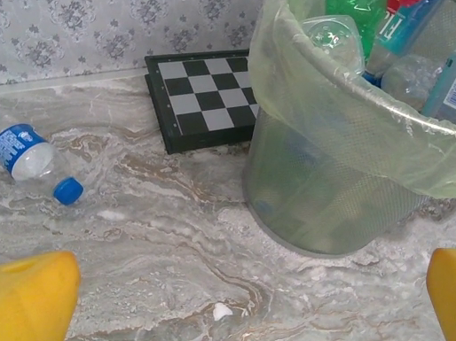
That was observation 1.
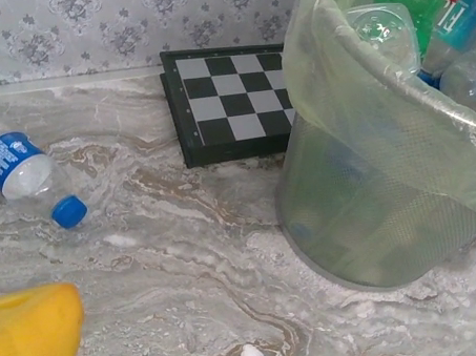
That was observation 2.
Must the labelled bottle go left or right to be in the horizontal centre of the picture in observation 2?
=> Right
